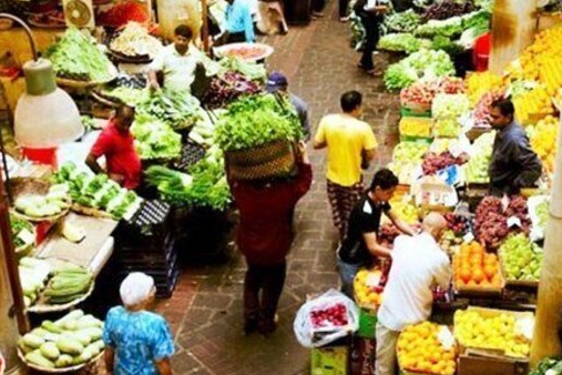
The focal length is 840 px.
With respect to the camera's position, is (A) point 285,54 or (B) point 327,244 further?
(A) point 285,54

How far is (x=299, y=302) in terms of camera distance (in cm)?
879

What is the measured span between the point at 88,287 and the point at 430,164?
14.3 ft

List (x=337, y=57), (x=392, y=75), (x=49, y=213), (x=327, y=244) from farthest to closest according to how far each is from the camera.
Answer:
(x=337, y=57) → (x=392, y=75) → (x=327, y=244) → (x=49, y=213)

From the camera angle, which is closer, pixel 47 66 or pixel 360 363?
pixel 47 66

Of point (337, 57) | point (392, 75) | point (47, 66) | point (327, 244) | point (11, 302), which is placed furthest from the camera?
point (337, 57)

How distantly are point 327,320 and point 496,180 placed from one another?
105 inches

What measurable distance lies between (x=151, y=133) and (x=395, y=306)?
3.99m

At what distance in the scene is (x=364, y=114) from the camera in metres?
13.4

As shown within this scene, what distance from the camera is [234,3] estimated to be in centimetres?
1425

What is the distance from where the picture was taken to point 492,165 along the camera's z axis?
8.78 m

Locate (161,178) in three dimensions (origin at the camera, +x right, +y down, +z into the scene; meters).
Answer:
(-1.32, -0.10, 9.28)

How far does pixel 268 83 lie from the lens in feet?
34.7

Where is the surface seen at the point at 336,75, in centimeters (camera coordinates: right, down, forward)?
(99, -199, 1504)

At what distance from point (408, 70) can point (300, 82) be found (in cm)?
217

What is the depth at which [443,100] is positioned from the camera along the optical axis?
37.8 ft

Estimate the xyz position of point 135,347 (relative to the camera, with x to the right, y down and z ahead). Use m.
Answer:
(-1.07, 1.18, 6.22)

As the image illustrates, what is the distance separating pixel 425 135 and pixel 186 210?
3.85 metres

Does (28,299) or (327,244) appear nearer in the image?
(28,299)

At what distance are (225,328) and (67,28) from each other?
206 inches

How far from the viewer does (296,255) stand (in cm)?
964

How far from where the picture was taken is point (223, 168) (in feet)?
31.7

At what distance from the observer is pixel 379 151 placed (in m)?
12.1
